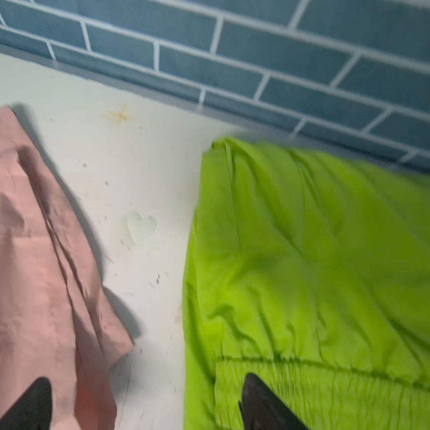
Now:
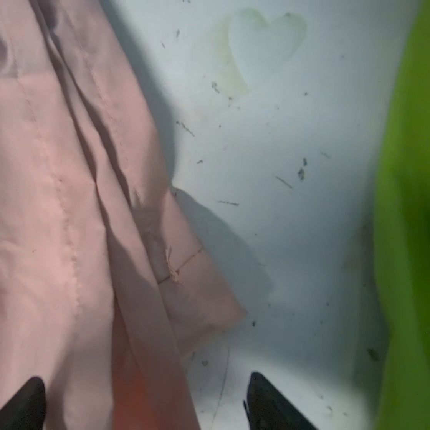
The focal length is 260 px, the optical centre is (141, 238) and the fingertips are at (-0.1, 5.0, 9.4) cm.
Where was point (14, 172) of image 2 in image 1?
[25, 281]
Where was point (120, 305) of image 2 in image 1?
[78, 345]
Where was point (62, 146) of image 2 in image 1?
[51, 268]
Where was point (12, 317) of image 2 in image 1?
[17, 357]
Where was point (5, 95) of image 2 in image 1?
[23, 245]
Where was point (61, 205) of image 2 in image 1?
[48, 296]
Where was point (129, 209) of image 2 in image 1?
[82, 298]
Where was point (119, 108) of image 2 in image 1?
[78, 251]
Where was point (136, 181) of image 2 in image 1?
[86, 285]
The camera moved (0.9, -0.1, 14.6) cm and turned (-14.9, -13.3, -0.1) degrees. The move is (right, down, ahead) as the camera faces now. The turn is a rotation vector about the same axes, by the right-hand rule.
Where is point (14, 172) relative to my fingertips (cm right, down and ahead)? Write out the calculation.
Same point in image 1: (25, 281)
Lens distortion: small
With the camera's turn undone = (25, 281) rotated by (14.9, 13.3, 0.1) degrees = (93, 212)
Parallax in x = 93 − 14 = 79 px
Pixels from centre = 93 − 141 = -48 px
Depth = (focal length × move right − pixels from centre × move ahead) ÷ parallax = (260 × 0.9 − (-48) × 14.6) ÷ 79 = (234 − (-700.8)) ÷ 79 = 934.8 ÷ 79 = 11.8 cm
Right of the camera ≈ -5.8 cm
Down from the camera ≈ -2.8 cm
Offset = (right, down, depth) − fingertips = (-5.8, -2.8, 11.8) − (-0.1, 5.0, 9.4) = (-5.7, -7.8, 2.4) cm
Between the fingers? no
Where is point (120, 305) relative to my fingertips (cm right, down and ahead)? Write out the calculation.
Same point in image 1: (78, 345)
Lens distortion: small, but non-square pixels can throw off triangulation
Estimated depth ≈ 11.6 cm
Right of the camera ≈ -0.9 cm
Down from the camera ≈ 2.8 cm
Offset = (right, down, depth) − fingertips = (-0.9, 2.8, 11.6) − (-0.1, 5.0, 9.4) = (-0.8, -2.2, 2.2) cm
Between the fingers? no
